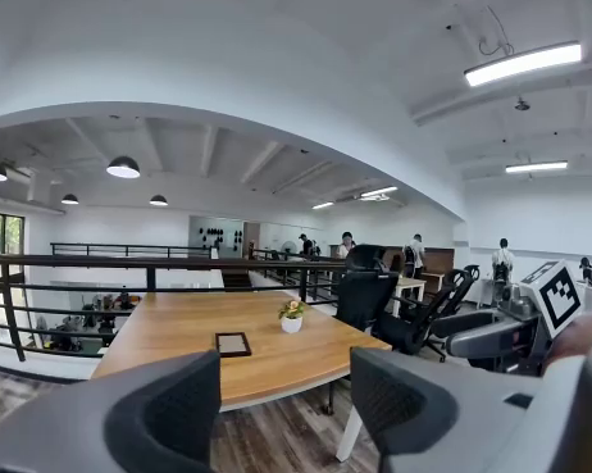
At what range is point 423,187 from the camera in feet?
9.45

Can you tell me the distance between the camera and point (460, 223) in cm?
420.5

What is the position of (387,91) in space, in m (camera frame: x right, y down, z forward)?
(1.396, -2.228, 2.491)

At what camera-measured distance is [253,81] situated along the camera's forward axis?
1538 millimetres

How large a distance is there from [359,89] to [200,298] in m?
3.01

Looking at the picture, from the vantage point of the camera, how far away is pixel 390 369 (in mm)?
59

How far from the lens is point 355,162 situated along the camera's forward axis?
216.7 cm

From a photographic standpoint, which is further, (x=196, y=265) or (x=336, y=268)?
(x=336, y=268)

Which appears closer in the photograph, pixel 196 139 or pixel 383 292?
pixel 383 292

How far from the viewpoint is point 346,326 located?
87.1cm

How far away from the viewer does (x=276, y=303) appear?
1.17m

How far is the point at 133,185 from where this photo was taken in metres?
4.34

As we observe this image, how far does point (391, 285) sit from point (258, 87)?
78.53 inches

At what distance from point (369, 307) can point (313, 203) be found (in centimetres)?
512.6

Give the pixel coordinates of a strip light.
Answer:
(523, 62)

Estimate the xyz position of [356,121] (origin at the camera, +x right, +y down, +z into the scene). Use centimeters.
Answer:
(74.5, -141.9, 217.8)

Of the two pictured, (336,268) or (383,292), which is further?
(336,268)

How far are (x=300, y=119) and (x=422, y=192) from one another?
7.539ft
